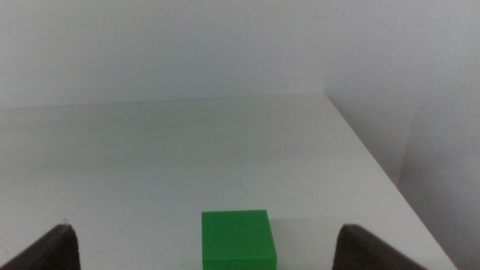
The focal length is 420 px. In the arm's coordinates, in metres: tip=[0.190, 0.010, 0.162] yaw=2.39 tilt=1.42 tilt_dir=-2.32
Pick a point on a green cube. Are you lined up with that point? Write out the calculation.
Green cube: at (239, 257)
Going straight down, the gripper lands: below the picture
Gap right in the picture ≈ 0.028 m
Gap up in the picture ≈ 0.125 m
Picture right, in the arm's axes = (cos(yaw), sin(yaw)) = (cos(2.39), sin(2.39)) = (-0.731, 0.683)
Picture up, in the arm's axes = (-sin(yaw), cos(yaw)) = (-0.683, -0.731)
Move = gap right × picture right + gap up × picture up = 0.028 × (-0.731, 0.683) + 0.125 × (-0.683, -0.731) = (-0.106, -0.072) m
Target = tip + move = (0.190, 0.010) + (-0.106, -0.072) = (0.084, -0.062) m
Distance to move = √((-0.106)² + (-0.072)²) = 0.128 m
Lined up (within 0.02 m)? 0.128 ≥ 0.02, so no
